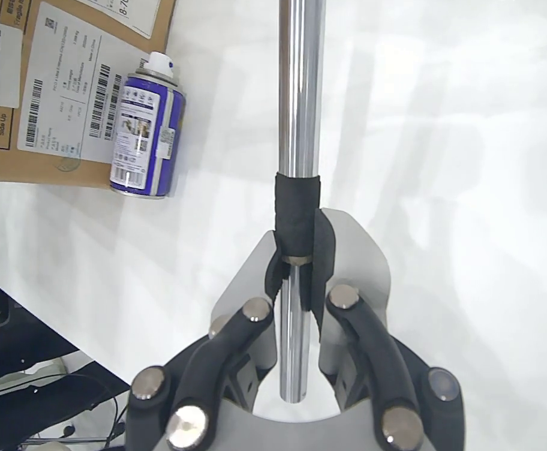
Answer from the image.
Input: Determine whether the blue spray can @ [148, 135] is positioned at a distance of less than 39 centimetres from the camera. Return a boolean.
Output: True
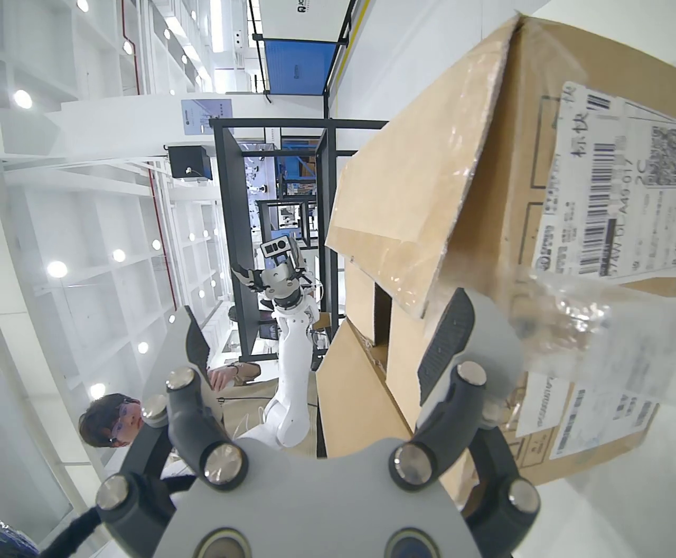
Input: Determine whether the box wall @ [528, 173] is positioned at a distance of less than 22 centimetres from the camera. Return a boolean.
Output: True
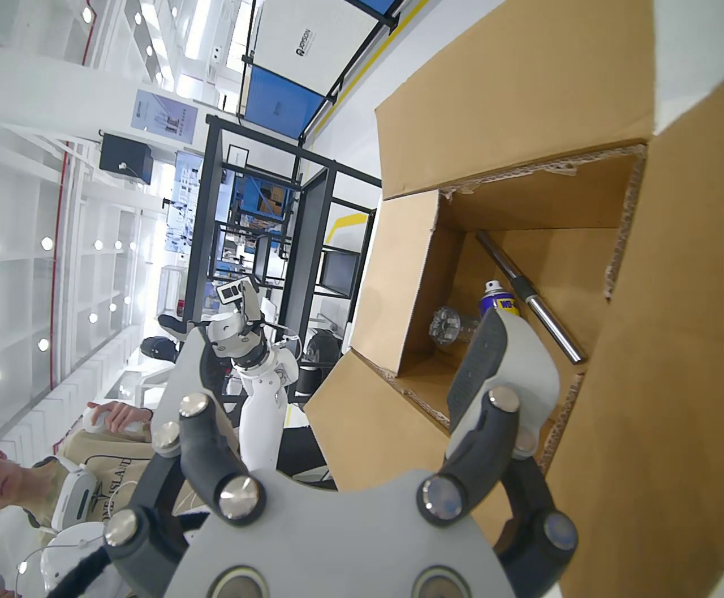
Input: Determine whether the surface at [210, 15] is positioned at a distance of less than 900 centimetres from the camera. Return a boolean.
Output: True
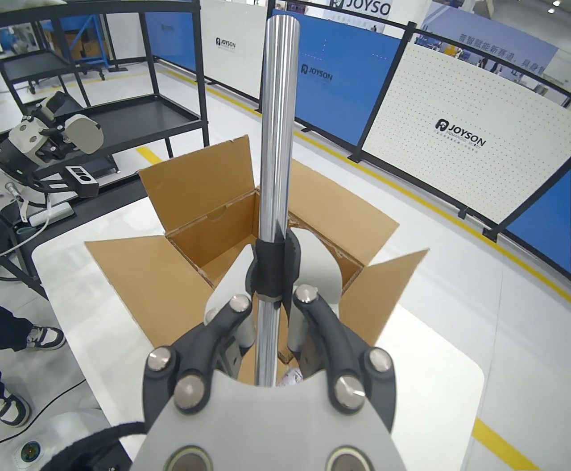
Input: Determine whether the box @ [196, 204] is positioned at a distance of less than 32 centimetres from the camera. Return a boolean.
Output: False
